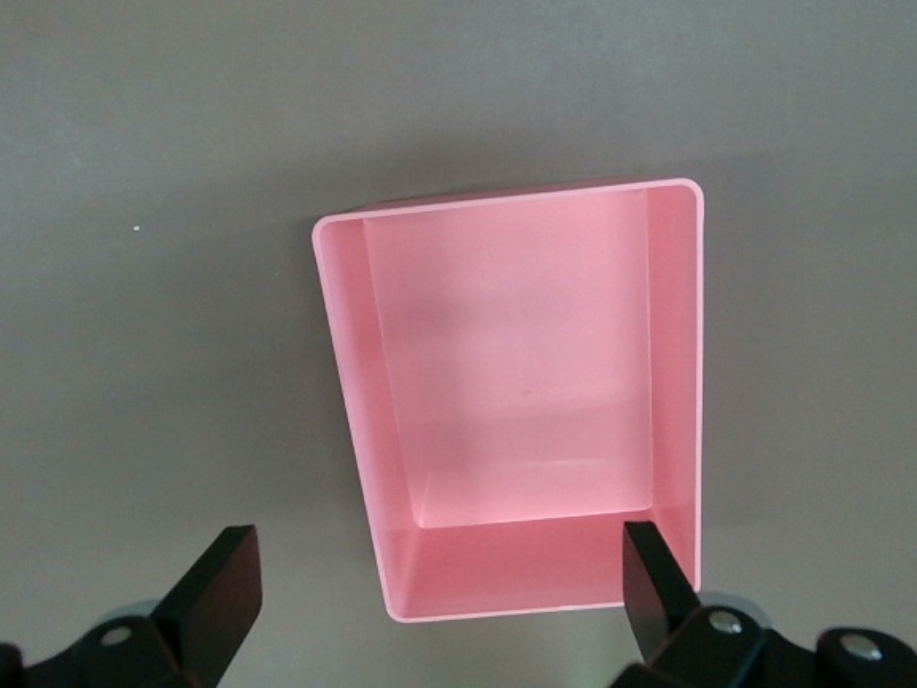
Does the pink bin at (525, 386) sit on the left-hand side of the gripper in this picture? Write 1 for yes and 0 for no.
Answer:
0
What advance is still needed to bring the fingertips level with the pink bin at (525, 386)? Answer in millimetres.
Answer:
352
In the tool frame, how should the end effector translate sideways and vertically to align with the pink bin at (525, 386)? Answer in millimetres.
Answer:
right 51 / down 47
